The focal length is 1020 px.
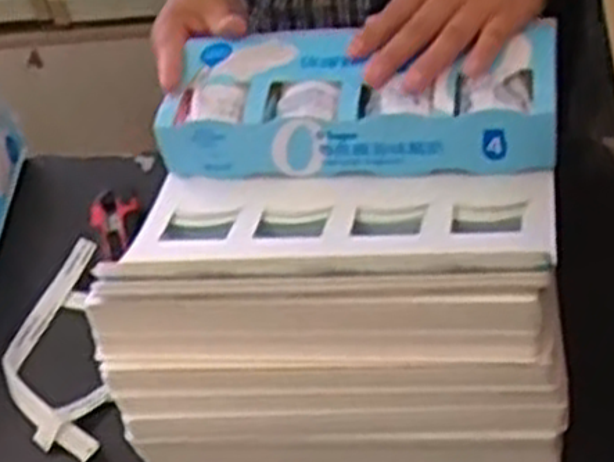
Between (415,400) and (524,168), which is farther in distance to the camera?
(524,168)

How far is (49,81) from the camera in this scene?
4.013 feet

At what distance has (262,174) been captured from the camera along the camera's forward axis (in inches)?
27.64

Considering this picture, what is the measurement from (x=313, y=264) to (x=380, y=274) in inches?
1.52

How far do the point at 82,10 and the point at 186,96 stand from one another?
0.470 metres

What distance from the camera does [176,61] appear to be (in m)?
0.733

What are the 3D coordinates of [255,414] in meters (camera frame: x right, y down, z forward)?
(-0.031, 0.109, 0.607)

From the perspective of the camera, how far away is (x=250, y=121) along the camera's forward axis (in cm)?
68.5

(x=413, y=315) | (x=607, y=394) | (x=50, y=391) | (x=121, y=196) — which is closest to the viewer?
(x=413, y=315)

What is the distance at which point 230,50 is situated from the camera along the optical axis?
725 mm

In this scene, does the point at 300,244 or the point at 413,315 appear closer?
the point at 413,315

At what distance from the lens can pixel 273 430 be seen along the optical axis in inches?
24.29

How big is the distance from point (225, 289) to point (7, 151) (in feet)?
1.227

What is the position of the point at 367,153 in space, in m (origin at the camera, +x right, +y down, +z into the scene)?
(0.040, -0.051, 0.675)

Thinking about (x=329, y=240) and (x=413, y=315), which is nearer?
(x=413, y=315)

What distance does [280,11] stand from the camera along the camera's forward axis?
86.1 cm

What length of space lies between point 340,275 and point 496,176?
146mm

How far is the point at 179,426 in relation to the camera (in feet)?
2.021

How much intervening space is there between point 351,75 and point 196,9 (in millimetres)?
163

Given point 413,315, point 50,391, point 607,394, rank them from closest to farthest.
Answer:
point 413,315 → point 607,394 → point 50,391

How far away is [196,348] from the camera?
59.7cm

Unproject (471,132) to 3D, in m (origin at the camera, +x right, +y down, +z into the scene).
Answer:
(0.106, -0.063, 0.650)

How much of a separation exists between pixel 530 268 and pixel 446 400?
9.3 centimetres
